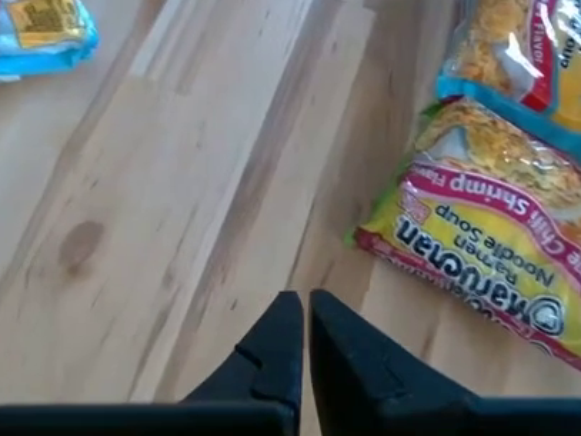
How much further from the lens than point x=279, y=318 is point x=123, y=366?
[a] 24.2 cm [b] 7.6 cm [c] 13.6 cm [d] 4.3 cm
c
Point x=244, y=302 — depth?
[a] 11.6 cm [b] 2.6 cm [c] 5.5 cm [d] 24.5 cm
d
Say the depth of point x=236, y=26.
[a] 30.3 cm [b] 15.8 cm
a
From where this photo was taken, how far away is point x=507, y=365?
[a] 25.9 cm [b] 37.0 cm [c] 12.7 cm [d] 18.2 cm
a
how far point x=236, y=26 from point x=153, y=99
[a] 7.6 cm [b] 4.0 cm [c] 14.6 cm
a
is the camera less than 10 cm away from point x=553, y=200
[a] No [b] Yes
a
